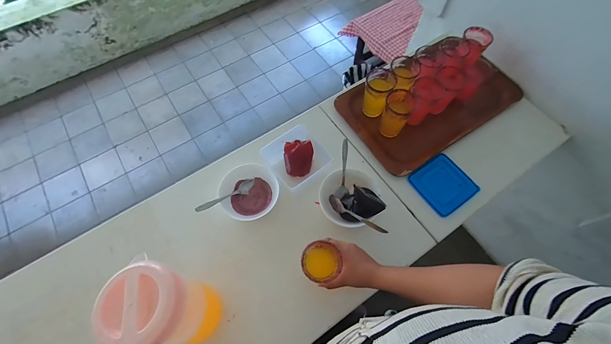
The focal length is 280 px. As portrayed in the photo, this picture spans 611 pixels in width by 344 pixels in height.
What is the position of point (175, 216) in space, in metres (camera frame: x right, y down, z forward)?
(-0.319, 0.110, 0.697)

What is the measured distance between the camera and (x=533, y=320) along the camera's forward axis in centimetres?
22.0

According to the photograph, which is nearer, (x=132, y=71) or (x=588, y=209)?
(x=588, y=209)

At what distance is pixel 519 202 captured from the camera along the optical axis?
3.676ft

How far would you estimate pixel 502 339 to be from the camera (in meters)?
0.21

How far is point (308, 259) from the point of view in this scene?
0.58 metres

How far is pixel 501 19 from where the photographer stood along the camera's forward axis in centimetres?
79.3

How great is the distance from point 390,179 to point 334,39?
157.3 cm

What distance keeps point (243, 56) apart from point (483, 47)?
1.51m

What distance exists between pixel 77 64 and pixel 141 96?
444 mm

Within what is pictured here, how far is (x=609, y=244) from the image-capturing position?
0.88m

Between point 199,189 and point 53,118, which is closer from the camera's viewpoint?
point 199,189

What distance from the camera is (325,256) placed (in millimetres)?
576

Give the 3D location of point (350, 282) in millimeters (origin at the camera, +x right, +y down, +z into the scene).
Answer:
(85, 211, 539)

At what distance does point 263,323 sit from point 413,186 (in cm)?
49.4

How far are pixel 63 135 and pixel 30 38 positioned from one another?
0.55 m

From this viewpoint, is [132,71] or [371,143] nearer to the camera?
[371,143]

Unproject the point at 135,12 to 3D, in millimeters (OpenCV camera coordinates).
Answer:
(-1065, -1001, 1775)

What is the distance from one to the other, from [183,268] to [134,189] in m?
1.10

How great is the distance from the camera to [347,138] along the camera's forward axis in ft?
2.65

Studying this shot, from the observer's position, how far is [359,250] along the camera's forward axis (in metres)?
0.56

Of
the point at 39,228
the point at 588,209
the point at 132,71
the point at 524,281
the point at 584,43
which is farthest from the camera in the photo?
the point at 132,71

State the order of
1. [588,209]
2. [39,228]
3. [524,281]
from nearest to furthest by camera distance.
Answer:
[524,281], [588,209], [39,228]
